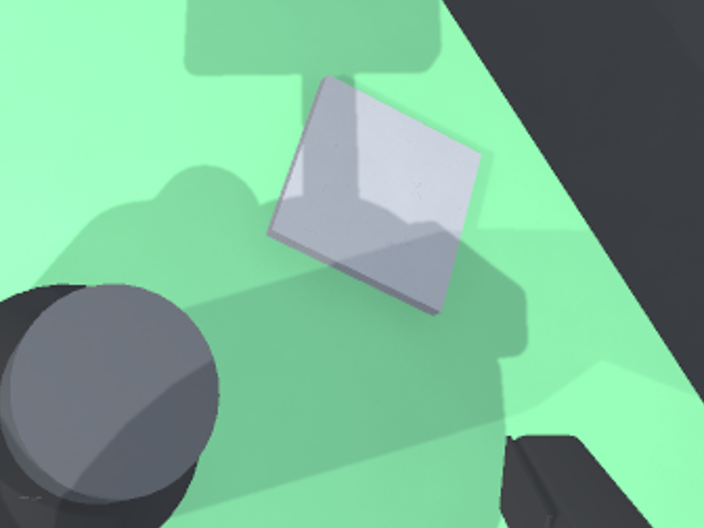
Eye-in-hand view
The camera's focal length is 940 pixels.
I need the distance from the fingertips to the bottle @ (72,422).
2.2 cm
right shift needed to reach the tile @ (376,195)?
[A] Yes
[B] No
A
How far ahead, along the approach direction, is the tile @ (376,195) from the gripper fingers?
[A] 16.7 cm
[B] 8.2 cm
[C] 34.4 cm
A
